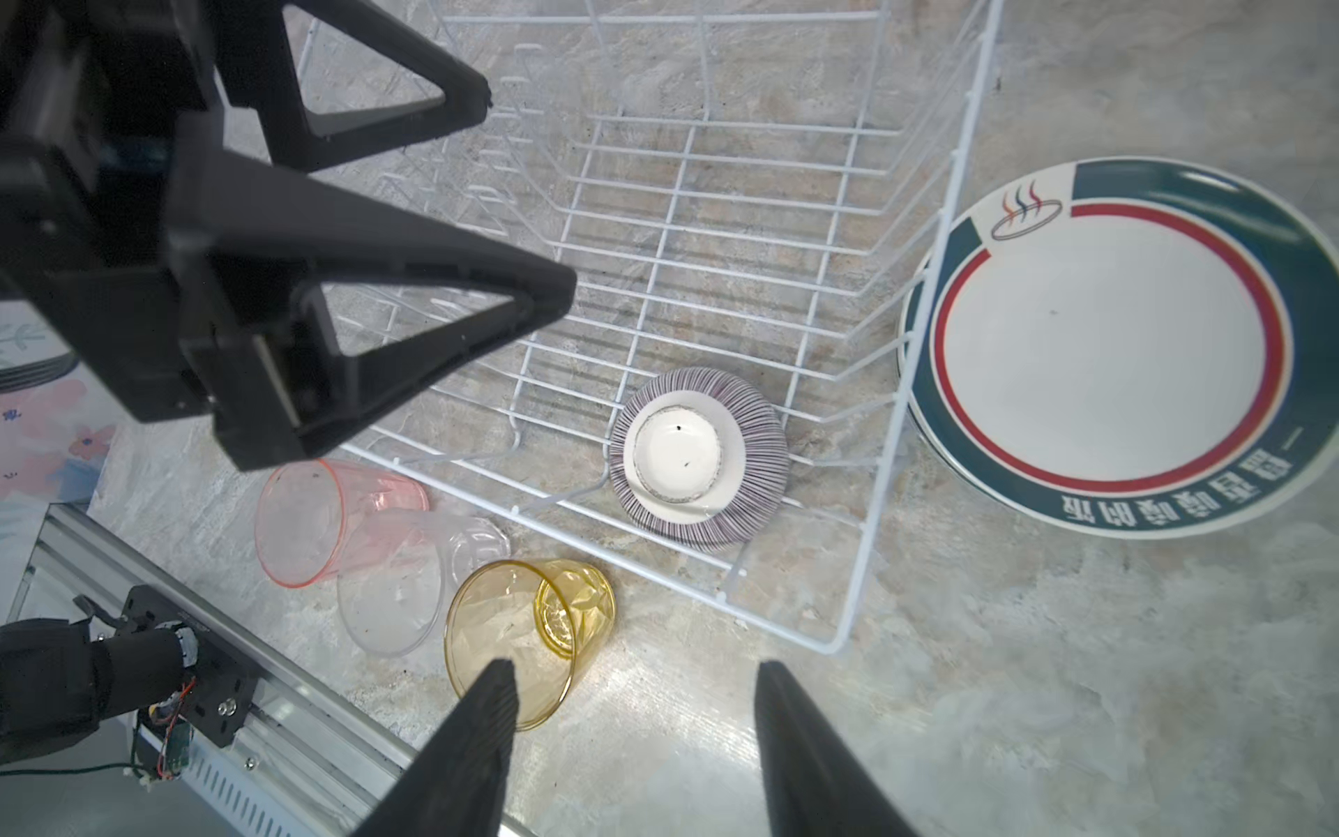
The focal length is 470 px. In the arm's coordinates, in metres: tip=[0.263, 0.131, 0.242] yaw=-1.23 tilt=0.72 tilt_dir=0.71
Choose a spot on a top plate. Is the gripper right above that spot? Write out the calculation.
Top plate: at (1127, 381)
Going straight down, the gripper lands at: (711, 596)
Error right in the image: about 0.203 m
Error up in the image: about 0.094 m
Image right, in the arm's axes = (cos(yaw), sin(yaw)) = (cos(-1.23), sin(-1.23)) = (0.334, -0.942)
Image up, in the arm's axes = (-sin(yaw), cos(yaw)) = (0.942, 0.334)
Move = error right * image right + error up * image up = 0.203 * (0.334, -0.942) + 0.094 * (0.942, 0.334) = (0.156, -0.160) m
New position = tip + move = (0.263, 0.131) + (0.156, -0.160) = (0.419, -0.029) m
Distance to move = sqrt(0.156^2 + (-0.160)^2) = 0.223 m
Lined up (within 0.02 m)? 0.223 >= 0.02, so no
